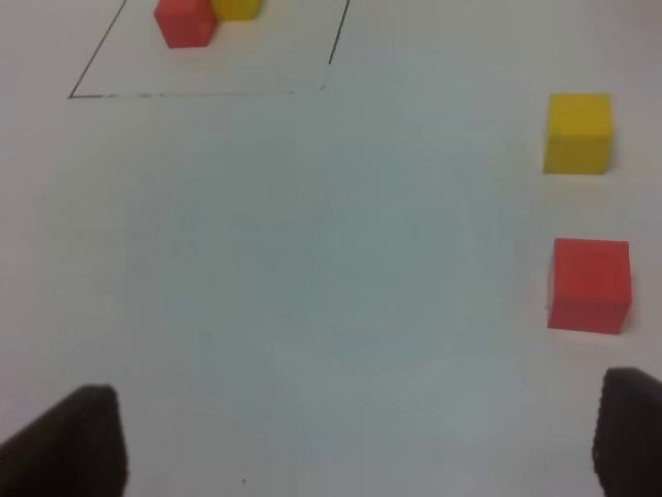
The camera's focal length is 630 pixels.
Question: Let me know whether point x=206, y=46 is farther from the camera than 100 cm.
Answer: No.

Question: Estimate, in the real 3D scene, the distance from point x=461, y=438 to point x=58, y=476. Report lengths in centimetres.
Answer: 26

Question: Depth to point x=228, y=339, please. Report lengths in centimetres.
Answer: 38

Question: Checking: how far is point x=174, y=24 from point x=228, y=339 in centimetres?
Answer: 31

